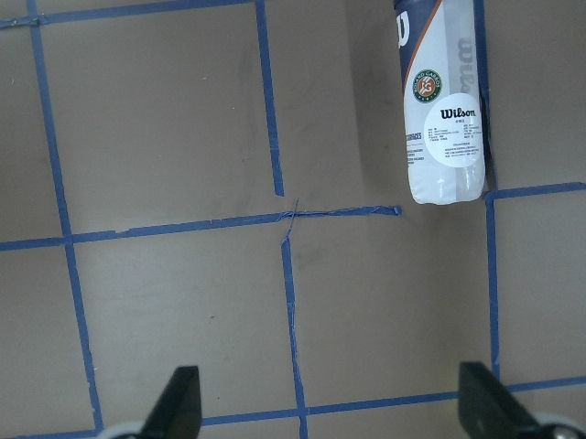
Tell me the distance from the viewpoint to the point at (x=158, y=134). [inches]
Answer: The depth is 18.3 inches.
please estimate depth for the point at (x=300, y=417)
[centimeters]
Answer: Somewhere near 51.6 centimeters.
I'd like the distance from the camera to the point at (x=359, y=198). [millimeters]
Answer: Its depth is about 481 millimeters.
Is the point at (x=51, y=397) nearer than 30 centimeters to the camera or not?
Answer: no
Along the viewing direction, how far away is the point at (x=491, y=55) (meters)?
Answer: Estimated at 0.464 meters.
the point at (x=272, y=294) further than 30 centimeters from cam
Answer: yes
